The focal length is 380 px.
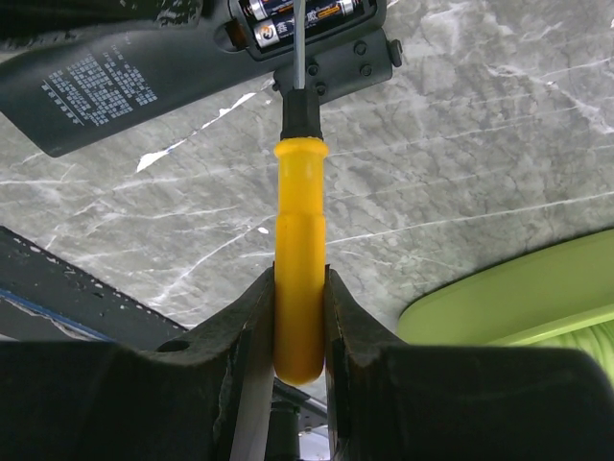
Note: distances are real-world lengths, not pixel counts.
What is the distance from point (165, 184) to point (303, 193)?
0.139m

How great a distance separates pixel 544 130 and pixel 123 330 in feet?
1.202

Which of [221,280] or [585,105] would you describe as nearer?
[585,105]

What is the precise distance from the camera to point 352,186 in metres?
0.247

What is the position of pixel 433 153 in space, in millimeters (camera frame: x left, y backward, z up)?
(-74, -233, 47)

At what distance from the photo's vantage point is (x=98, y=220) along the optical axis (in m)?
0.248

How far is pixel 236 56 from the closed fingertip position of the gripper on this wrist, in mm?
100

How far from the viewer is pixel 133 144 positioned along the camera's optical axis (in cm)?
21.1

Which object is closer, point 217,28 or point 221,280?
point 217,28

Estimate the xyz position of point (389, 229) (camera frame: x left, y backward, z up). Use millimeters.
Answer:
(-55, -279, 0)

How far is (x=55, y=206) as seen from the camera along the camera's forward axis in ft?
0.777

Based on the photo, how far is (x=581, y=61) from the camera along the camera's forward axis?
0.653 ft

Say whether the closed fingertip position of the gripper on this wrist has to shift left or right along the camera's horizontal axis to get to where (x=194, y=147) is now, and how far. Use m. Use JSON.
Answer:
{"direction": "left", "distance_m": 0.063}

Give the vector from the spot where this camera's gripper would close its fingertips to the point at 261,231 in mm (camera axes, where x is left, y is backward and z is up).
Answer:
(32, -119, 16)

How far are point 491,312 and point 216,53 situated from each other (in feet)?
0.827

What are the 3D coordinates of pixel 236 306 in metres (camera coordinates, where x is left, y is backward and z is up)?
(0.021, -0.102, -0.021)

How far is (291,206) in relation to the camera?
12.5 centimetres

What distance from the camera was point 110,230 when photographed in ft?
0.837

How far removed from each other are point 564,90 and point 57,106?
264 mm

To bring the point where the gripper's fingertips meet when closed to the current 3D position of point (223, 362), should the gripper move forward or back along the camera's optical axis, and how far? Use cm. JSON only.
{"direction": "back", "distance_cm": 10.8}

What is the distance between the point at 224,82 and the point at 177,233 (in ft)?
0.410

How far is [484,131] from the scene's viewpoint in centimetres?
22.5

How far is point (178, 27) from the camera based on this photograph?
0.497 ft

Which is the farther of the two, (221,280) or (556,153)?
(221,280)

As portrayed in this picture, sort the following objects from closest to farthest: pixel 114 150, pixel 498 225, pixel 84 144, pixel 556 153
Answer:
pixel 84 144 < pixel 114 150 < pixel 556 153 < pixel 498 225

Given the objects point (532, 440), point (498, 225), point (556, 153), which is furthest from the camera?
point (498, 225)
